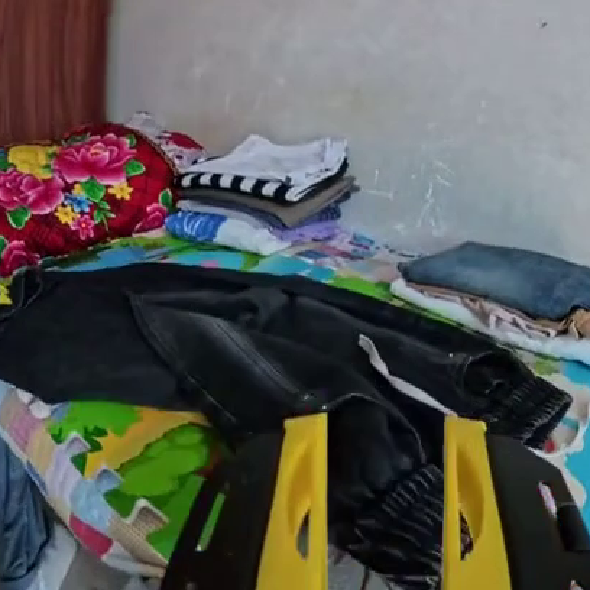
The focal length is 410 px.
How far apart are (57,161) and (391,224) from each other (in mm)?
1479

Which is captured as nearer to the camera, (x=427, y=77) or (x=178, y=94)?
(x=427, y=77)

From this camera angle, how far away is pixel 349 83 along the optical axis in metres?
1.595

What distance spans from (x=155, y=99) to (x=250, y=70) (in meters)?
0.696

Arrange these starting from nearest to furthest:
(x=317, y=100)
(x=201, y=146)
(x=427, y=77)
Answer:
(x=427, y=77), (x=317, y=100), (x=201, y=146)

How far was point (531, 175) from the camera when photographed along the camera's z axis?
1.287m

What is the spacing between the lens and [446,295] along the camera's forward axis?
3.509 ft

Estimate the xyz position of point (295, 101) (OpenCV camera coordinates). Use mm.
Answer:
(-22, -853, 1759)

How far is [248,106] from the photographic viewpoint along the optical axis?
1908 mm

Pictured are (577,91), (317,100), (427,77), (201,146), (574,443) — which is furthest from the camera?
(201,146)

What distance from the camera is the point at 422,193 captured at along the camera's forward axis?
1.557m

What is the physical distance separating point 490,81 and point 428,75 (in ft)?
0.753

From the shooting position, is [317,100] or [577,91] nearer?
[577,91]

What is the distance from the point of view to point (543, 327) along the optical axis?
2.903 feet

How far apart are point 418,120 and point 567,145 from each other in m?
0.547

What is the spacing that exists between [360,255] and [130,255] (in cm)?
86.6

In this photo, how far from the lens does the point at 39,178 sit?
157.2 centimetres

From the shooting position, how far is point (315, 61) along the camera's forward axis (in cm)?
164.6

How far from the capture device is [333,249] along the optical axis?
5.401ft

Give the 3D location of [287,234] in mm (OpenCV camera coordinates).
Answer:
(-32, -221, 1529)

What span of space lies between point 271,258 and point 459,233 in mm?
718

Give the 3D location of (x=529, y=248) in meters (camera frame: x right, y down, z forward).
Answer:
(0.843, -0.217, 1.356)

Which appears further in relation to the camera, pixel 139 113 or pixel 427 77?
pixel 139 113
